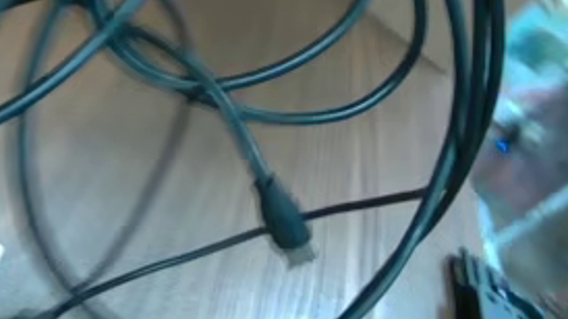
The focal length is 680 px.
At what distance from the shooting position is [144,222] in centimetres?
41.2

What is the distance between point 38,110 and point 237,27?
285 mm

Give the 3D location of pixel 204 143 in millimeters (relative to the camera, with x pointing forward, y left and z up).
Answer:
(501, 61, 12)

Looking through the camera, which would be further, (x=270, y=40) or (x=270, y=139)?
(x=270, y=40)

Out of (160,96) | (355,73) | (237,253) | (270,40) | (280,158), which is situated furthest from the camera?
(355,73)

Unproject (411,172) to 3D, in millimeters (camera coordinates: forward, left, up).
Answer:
(701, -124, -13)

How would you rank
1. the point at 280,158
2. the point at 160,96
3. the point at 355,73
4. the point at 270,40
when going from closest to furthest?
the point at 160,96
the point at 280,158
the point at 270,40
the point at 355,73

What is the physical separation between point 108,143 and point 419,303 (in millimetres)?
289

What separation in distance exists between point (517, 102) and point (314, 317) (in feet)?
8.178

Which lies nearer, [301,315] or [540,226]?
[301,315]

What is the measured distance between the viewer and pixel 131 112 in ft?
1.530

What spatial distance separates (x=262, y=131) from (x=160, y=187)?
145 mm

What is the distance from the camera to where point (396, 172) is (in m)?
0.680

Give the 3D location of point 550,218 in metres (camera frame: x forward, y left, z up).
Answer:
(2.624, -0.953, -0.212)

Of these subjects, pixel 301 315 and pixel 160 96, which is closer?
pixel 301 315

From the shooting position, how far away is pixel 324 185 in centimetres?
57.8

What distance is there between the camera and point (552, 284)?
2566 mm

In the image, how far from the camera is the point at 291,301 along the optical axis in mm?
461

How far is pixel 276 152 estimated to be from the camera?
0.561m

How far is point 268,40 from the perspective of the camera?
0.676 metres

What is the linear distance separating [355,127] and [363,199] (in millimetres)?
111

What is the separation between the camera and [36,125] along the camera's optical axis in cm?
39.7

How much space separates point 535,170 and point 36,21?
103.70 inches
